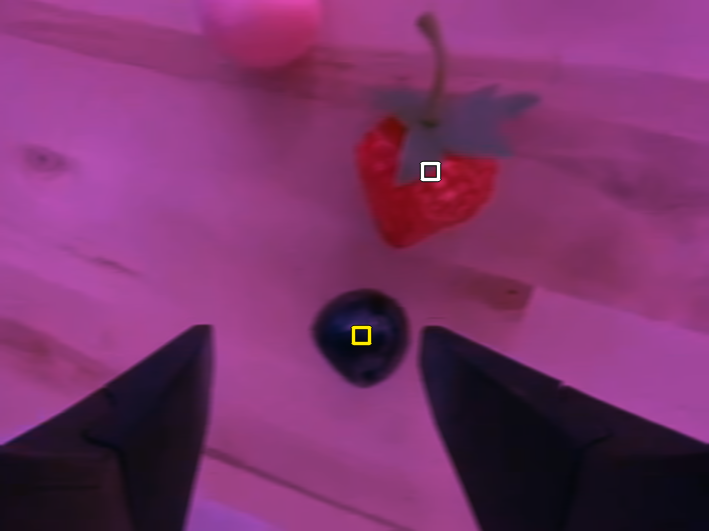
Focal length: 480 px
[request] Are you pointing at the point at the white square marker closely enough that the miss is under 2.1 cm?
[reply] no
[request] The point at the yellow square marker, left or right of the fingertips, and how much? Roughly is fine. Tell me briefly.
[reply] 1 cm to the right.
